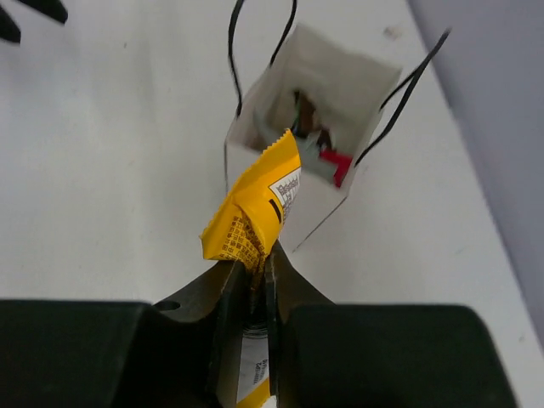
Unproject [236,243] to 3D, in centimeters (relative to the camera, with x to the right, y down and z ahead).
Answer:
(-1.3, 1.2, 11.8)

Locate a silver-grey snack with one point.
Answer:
[313,155]

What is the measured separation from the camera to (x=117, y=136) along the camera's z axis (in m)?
0.46

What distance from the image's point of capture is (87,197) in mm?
427

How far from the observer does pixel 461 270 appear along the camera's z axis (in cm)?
45.3

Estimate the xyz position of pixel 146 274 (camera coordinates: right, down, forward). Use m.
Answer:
(-0.154, 0.081, 0.407)

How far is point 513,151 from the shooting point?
0.45 metres

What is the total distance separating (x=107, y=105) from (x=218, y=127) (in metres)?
0.16

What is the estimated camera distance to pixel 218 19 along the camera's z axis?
21.17 inches

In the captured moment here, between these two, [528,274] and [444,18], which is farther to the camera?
[444,18]

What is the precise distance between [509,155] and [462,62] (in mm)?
164

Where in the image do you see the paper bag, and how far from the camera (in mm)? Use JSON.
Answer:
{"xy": [340, 59], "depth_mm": 283}

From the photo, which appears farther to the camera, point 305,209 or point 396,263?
point 396,263

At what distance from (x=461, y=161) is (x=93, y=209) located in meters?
0.53

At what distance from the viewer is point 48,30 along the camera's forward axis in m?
0.50

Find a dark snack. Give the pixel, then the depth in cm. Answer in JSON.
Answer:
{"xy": [303, 106], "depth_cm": 34.0}

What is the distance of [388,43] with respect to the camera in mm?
560

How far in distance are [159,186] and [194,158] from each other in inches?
2.39

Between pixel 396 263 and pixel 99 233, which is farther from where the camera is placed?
pixel 396 263

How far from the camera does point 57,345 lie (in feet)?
0.10

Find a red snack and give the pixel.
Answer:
[343,161]

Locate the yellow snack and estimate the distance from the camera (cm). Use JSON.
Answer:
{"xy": [255, 204], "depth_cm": 11.9}
